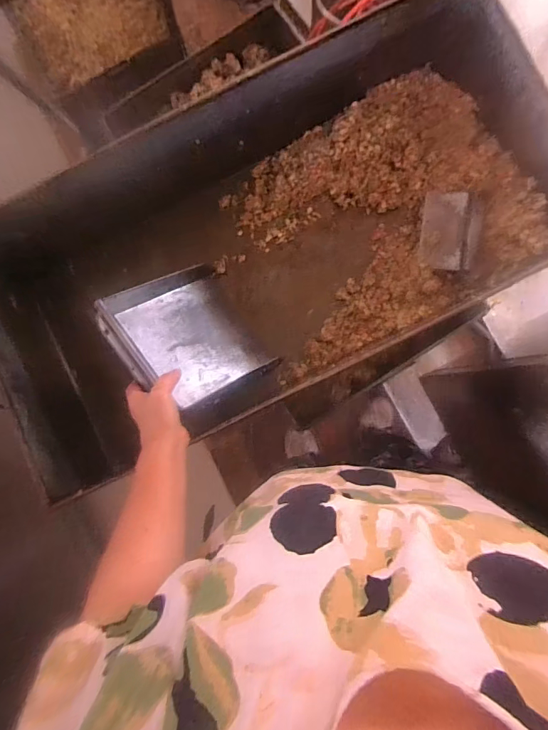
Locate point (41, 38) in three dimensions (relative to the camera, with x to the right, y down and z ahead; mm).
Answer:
(-777, -1093, 1397)

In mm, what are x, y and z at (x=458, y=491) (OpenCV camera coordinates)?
(176, 120, 398)

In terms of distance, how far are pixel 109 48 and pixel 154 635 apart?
183.2 centimetres

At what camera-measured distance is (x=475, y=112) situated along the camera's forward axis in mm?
727

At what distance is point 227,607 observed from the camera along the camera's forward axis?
0.255 metres

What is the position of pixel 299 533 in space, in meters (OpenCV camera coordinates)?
(0.019, 0.121, 0.301)

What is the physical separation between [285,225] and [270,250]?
0.057 m

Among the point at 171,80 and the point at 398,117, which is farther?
the point at 171,80

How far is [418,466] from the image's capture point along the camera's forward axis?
2.397ft

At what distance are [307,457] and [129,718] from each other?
1.171 meters

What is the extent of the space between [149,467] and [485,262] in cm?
64.2

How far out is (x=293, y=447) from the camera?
1.363 meters

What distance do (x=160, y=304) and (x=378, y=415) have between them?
35.49 inches

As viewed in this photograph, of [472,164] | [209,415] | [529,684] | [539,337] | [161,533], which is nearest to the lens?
[529,684]

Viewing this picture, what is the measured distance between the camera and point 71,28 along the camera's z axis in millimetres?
1434

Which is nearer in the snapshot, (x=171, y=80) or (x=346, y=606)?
(x=346, y=606)

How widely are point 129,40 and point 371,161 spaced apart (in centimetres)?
129.0

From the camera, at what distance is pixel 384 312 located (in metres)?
0.735

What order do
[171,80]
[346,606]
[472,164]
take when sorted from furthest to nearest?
[171,80] → [472,164] → [346,606]

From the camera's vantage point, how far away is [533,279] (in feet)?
4.719

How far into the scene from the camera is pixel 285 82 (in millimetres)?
712

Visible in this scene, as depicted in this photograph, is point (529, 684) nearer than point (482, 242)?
Yes

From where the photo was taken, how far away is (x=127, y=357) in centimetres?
61.7
